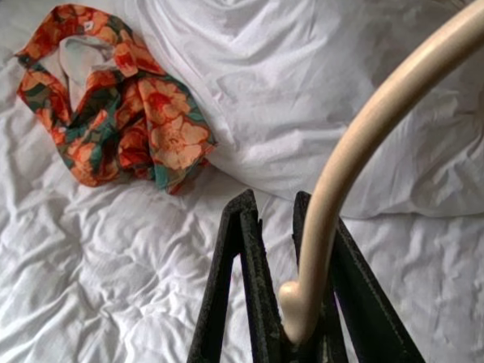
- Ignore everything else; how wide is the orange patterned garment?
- 8.8 in.
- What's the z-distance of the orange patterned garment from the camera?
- 32.8 in.
